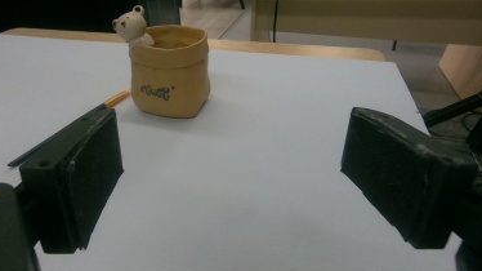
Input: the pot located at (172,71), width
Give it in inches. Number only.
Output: 3.0
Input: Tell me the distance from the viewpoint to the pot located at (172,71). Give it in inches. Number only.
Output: 10.4
